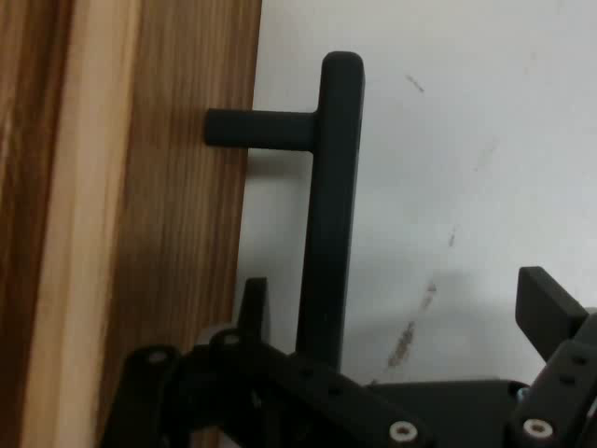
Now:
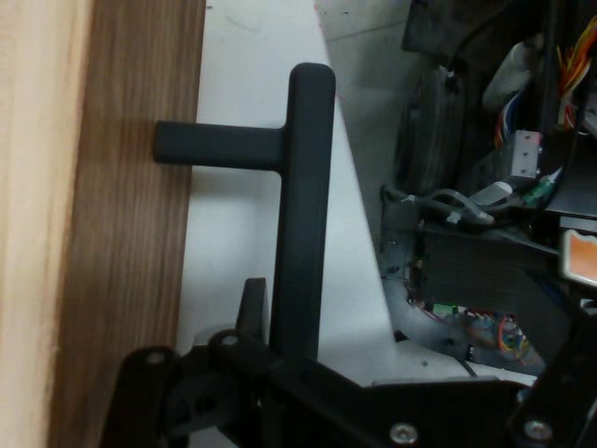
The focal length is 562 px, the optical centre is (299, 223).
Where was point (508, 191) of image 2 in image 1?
out of view
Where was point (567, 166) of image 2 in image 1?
out of view
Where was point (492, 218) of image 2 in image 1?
out of view
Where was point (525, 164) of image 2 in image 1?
out of view
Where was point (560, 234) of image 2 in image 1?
out of view
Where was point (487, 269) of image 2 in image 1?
out of view
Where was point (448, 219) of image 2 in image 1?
out of view
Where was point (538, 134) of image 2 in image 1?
out of view
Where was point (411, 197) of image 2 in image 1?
out of view
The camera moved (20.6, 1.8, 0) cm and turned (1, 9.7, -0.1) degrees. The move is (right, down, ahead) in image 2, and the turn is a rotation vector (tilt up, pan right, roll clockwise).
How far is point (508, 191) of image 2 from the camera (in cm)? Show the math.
Same point in image 1: out of view, so can't triangulate
Depth ≈ 48.5 cm
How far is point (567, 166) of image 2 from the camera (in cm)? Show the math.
Same point in image 1: out of view, so can't triangulate
Depth ≈ 49.5 cm
